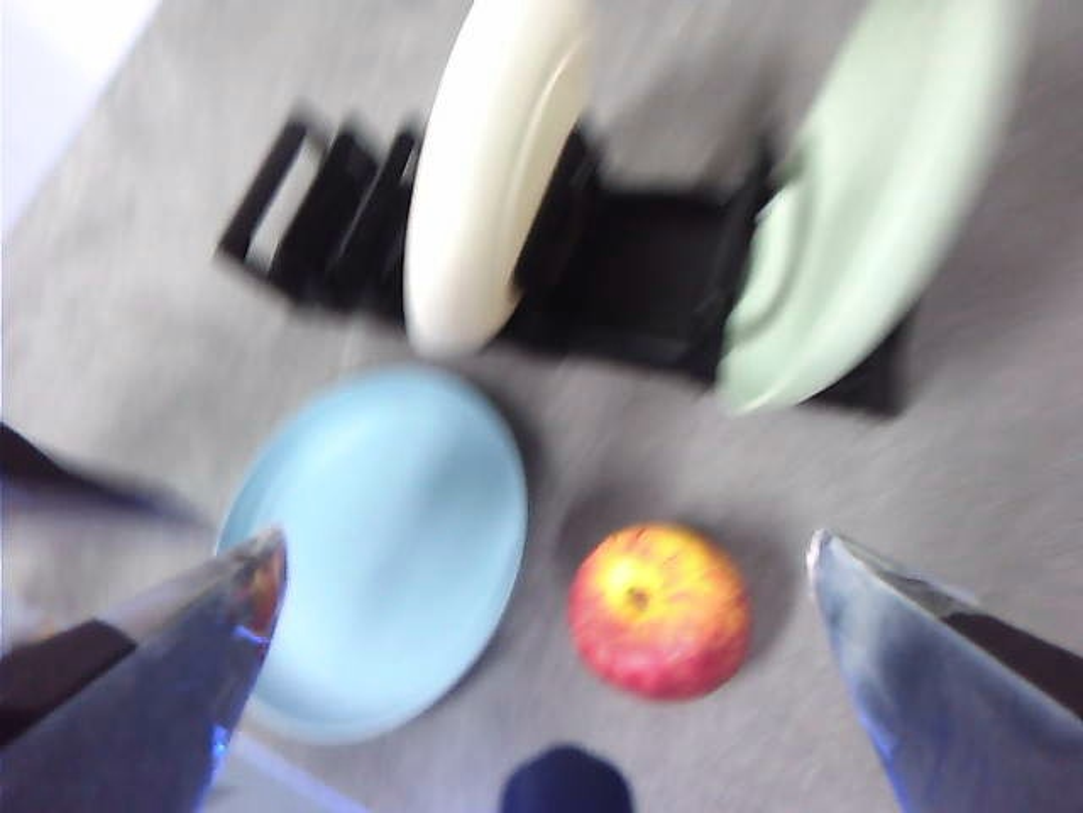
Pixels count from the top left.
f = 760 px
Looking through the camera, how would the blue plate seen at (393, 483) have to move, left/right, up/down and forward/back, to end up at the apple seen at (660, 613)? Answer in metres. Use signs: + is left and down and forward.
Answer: [-0.14, 0.04, -0.15]
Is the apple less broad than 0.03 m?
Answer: No
